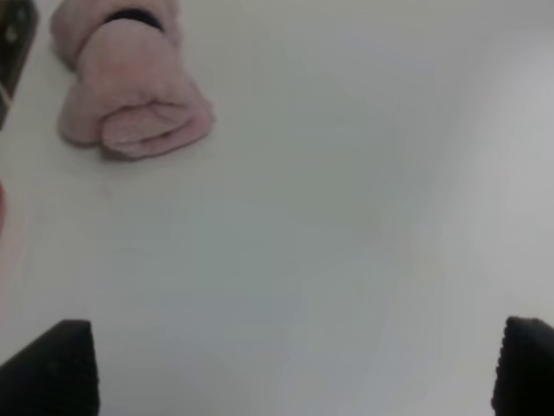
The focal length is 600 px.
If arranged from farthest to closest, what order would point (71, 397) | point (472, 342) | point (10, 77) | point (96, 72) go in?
point (10, 77) → point (96, 72) → point (472, 342) → point (71, 397)

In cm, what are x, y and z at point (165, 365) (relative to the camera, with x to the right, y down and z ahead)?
(-6.9, 9.8, 37.7)

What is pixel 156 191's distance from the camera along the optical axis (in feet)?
1.511

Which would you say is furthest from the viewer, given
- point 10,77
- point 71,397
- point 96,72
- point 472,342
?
point 10,77

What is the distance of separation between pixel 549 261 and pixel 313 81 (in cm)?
24.1

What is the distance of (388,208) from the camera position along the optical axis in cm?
44.0

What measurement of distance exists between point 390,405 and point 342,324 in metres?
0.058

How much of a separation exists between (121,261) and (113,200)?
0.186ft

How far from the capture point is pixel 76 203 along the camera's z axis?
45.8cm

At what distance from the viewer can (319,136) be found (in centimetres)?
48.5

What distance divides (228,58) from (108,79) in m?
0.145

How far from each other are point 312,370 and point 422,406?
0.224 ft

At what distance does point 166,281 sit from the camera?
0.413 meters

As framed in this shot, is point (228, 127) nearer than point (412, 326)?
No

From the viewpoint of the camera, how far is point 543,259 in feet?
1.343

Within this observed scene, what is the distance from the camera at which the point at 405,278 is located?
1.329ft

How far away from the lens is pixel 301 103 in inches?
20.01

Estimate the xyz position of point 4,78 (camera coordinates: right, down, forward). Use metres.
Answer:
(-0.233, -0.111, 0.523)

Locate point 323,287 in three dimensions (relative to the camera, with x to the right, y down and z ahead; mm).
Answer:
(31, 54, 404)

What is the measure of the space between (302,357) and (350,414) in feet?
0.146

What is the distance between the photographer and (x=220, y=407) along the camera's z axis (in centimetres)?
36.0

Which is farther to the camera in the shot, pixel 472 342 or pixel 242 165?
pixel 242 165
